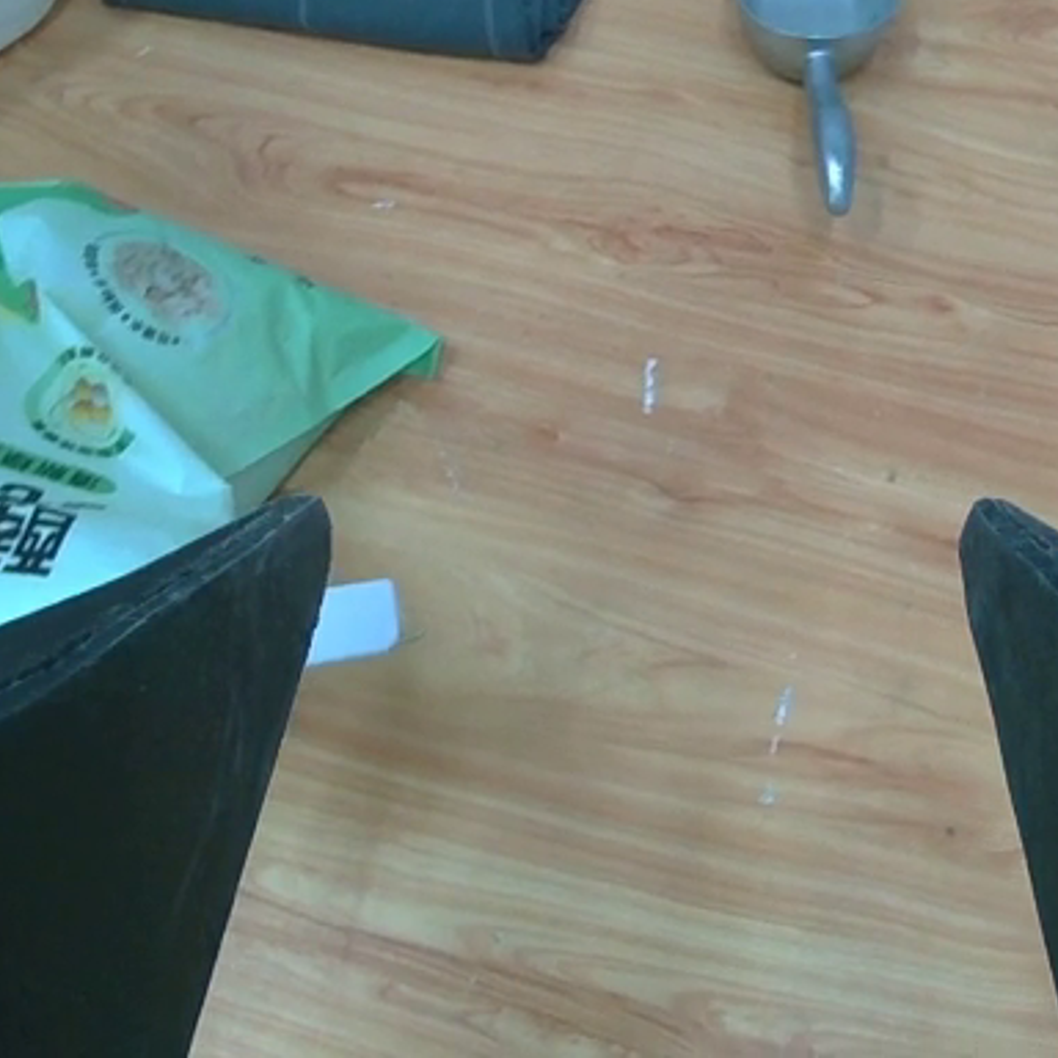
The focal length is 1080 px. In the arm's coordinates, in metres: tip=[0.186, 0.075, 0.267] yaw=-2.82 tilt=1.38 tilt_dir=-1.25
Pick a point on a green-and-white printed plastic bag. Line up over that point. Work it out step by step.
Green-and-white printed plastic bag: pixel (64, 381)
Going straight down, the gripper lands at: (654, 804)
Error right in the picture ≈ -0.188 m
Error up in the picture ≈ 0.112 m
Picture right, in the arm's axes = (cos(yaw), sin(yaw)) = (cos(-2.82), sin(-2.82)) = (-0.949, -0.316)
Picture up, in the arm's axes = (-sin(yaw), cos(yaw)) = (0.316, -0.949)
Move = error right · picture right + error up · picture up = -0.188 · (-0.949, -0.316) + 0.112 · (0.316, -0.949) = (0.214, -0.047) m
New position = tip + move = (0.186, 0.075) + (0.214, -0.047) = (0.400, 0.028) m
Length of the move = √(0.214² + (-0.047)²) = 0.219 m
Lined up already (within 0.02 m)? 0.219 ≥ 0.02, so no
